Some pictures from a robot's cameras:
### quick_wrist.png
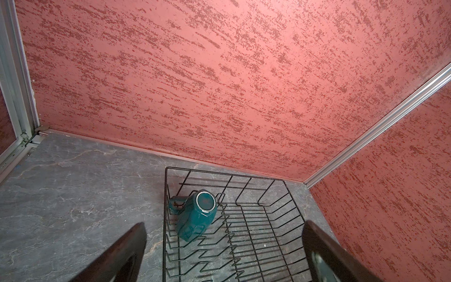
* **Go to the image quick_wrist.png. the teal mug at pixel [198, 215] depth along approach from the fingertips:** 175 mm
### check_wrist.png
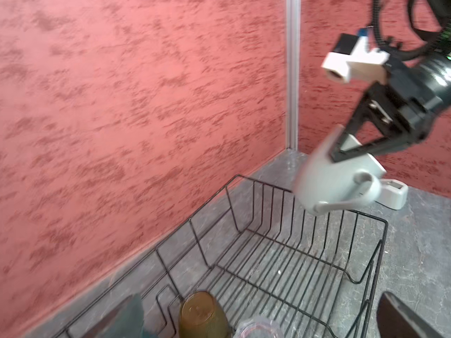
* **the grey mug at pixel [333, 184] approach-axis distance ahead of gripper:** 186 mm
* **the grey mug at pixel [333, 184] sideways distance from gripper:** right: 89 mm
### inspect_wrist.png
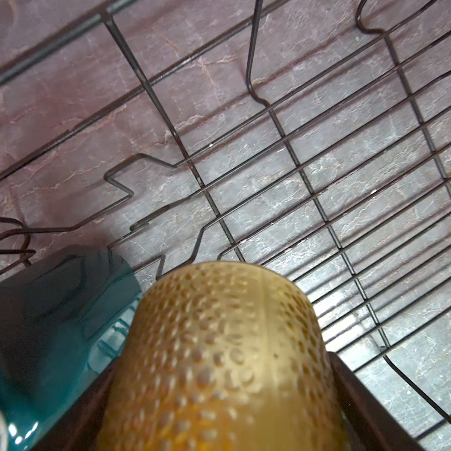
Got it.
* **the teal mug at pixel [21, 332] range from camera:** 105 mm
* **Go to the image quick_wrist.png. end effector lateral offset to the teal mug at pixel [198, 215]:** left: 57 mm
